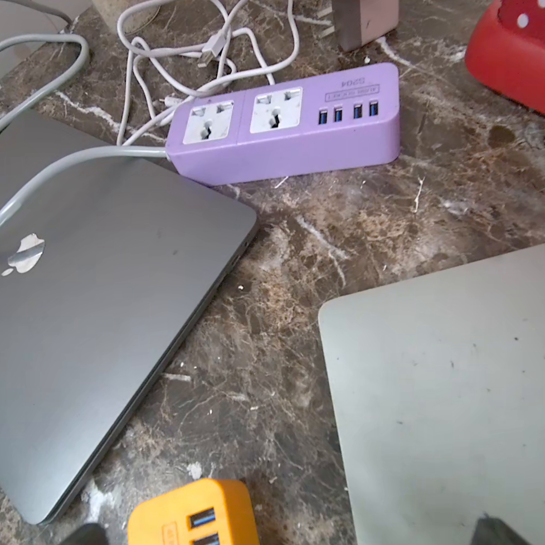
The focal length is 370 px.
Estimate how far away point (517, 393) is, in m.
0.17
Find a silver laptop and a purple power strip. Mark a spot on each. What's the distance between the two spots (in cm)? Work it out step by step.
Silver laptop: at (41, 350), depth ~ 24.4 cm
Purple power strip: at (223, 147), depth ~ 24.9 cm
Offset in the image plane ~ 17.2 cm
Depth offset = 24.9 - 24.4 = 0.5 cm
Distance = sqrt(offset in the image plane**2 + depth offset**2) = sqrt(17.2**2 + 0.5**2) = 17.2 cm
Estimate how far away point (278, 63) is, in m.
0.32
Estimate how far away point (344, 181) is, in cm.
25.1
